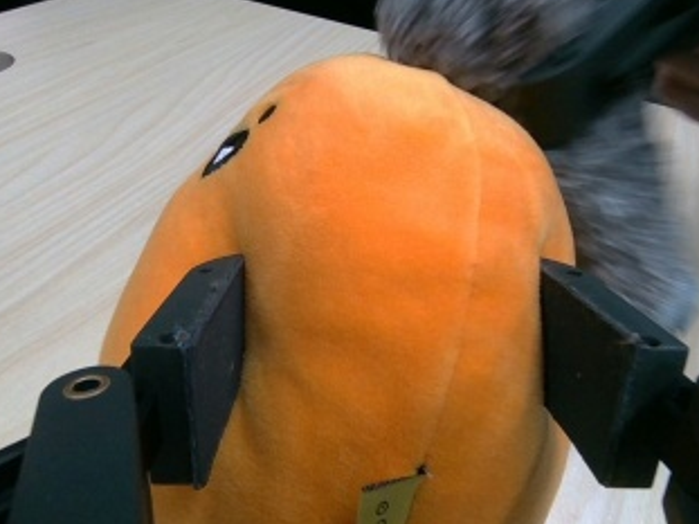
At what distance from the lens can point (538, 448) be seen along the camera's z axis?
0.088 m

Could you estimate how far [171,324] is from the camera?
0.069 meters

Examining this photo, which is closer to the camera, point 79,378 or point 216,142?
point 79,378

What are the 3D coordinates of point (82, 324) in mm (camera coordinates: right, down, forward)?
(-108, 26, 195)

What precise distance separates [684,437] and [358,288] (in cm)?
5.0

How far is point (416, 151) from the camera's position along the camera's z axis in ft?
0.269

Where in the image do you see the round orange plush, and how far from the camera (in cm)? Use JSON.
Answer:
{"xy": [369, 302], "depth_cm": 7.8}

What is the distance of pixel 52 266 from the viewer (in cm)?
21.6

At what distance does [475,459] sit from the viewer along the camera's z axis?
81 millimetres

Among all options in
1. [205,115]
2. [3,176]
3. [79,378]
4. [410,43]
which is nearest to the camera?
[79,378]

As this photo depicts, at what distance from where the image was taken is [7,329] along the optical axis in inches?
7.50

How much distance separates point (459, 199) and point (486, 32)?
54 mm

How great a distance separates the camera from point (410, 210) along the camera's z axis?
0.080 m

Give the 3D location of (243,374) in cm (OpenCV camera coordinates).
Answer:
(-1.9, 2.0, 8.7)

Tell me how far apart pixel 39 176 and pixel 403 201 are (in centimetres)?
25.7

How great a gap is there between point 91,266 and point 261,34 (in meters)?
0.295

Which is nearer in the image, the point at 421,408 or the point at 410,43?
the point at 421,408

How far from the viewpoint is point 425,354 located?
7.8 cm
